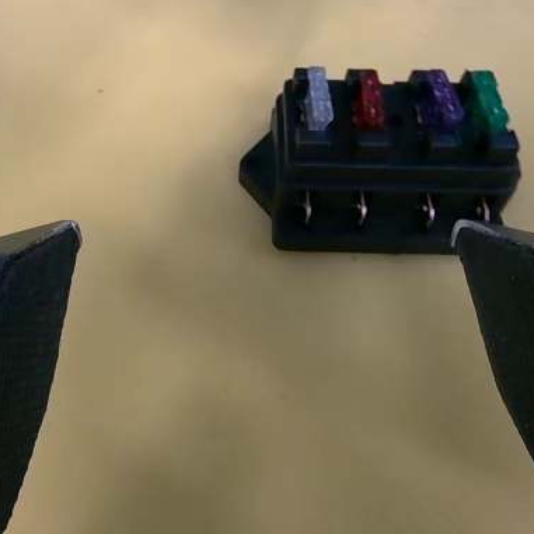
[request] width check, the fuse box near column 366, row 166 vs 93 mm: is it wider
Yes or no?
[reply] no
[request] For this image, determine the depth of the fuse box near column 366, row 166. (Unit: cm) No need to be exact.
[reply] 14 cm, roughly.
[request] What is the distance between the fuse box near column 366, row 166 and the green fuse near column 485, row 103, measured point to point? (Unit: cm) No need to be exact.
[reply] About 3 cm.
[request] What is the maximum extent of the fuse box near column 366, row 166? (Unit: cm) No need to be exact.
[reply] Estimated 7 cm.
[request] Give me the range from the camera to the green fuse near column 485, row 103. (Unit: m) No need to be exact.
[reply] The green fuse near column 485, row 103 sits about 0.14 m away.
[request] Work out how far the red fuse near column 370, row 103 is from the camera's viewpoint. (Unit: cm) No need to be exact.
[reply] Somewhere near 14 cm.
